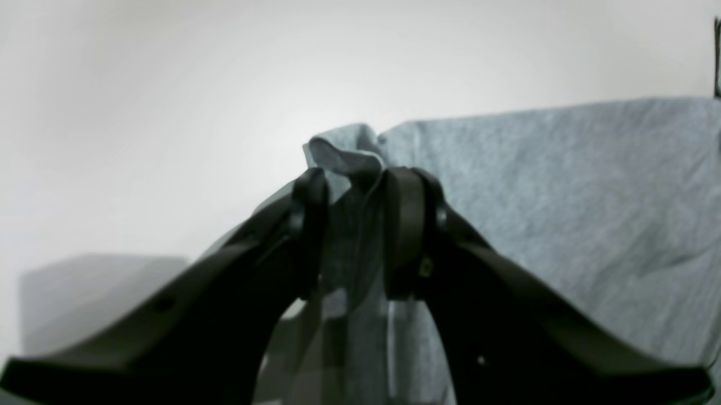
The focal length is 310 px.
Pixel column 583, row 76 — depth?
0.176 m
Estimate the distance between the camera and pixel column 547, row 86.
0.167 m
Taking 0.4 m as the threshold, is pixel column 583, row 69 beyond it from the camera? Write 1 for yes and 0 for no.
0
What is the direct line distance between pixel column 583, row 76 and pixel column 547, row 86?
0.029 m
